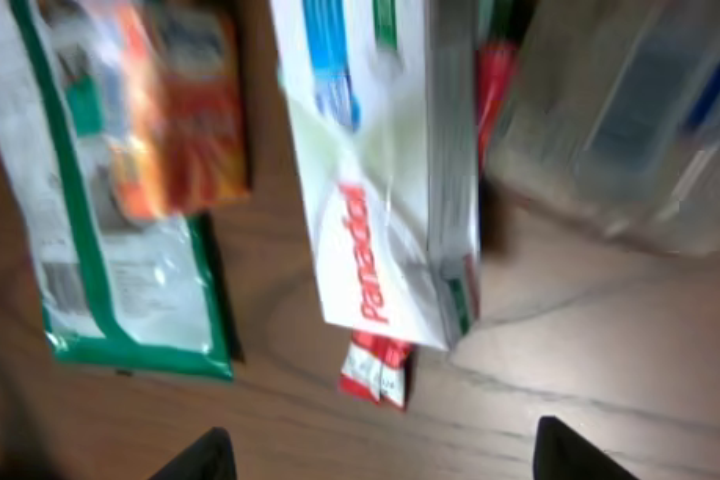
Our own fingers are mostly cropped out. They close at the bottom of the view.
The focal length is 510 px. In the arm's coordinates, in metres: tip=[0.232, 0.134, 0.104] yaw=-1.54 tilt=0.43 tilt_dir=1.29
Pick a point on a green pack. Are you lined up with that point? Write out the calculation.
Green pack: pixel (124, 276)
Going straight down, the gripper lands at: (472, 325)
Offset right in the image ≈ -0.183 m
Offset up in the image ≈ -0.012 m, after correcting for the viewing angle (in raw pixels, the point is above the landing spot)
Image right, in the arm's axes = (cos(yaw), sin(yaw)) = (cos(-1.54), sin(-1.54)) = (0.031, -1.000)
Image up, in the arm's axes = (-sin(yaw), cos(yaw)) = (1.000, 0.031)
Move = offset right · image right + offset up · image up = -0.183 · (0.031, -1.000) + (-0.012) · (1.000, 0.031) = (-0.018, 0.183) m
Goal = tip + move = (0.232, 0.134) + (-0.018, 0.183) = (0.214, 0.317) m
Distance to move = √((-0.018)² + 0.183²) = 0.184 m
Lined up (within 0.02 m)? 0.184 ≥ 0.02, so no
